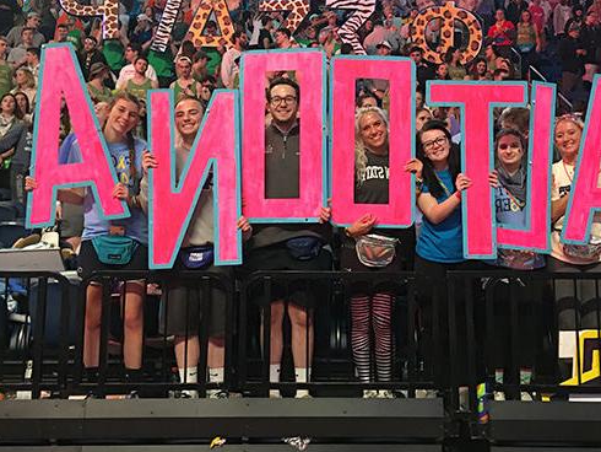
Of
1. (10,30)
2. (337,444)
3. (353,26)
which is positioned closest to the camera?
(337,444)

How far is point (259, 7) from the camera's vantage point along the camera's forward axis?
13.1 metres

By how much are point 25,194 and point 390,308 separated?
5.53m

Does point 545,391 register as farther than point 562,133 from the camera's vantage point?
No

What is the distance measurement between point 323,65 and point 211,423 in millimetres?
2333

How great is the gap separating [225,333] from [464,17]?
5.50m

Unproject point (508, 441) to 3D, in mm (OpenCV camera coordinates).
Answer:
(1142, 1180, 4452)

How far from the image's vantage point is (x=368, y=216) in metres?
5.05

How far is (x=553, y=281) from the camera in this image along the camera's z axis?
4.80m

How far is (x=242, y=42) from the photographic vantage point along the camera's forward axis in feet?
38.2

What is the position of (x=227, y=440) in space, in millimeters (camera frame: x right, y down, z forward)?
(-403, 1188, 4577)

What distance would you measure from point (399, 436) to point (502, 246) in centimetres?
139

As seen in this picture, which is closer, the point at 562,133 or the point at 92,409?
the point at 92,409

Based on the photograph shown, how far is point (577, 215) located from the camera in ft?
16.7

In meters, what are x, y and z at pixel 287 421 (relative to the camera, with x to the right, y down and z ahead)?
(-0.07, 1.08, 4.53)

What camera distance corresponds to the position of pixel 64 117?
8050 millimetres

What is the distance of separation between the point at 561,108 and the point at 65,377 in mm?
9551

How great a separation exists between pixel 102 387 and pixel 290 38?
26.9 feet

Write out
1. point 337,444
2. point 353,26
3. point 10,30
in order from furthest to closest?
point 10,30 → point 353,26 → point 337,444

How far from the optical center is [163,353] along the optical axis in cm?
473

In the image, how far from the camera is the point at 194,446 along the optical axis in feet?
14.9

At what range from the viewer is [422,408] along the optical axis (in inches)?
179

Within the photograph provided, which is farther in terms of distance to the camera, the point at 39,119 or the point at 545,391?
the point at 39,119
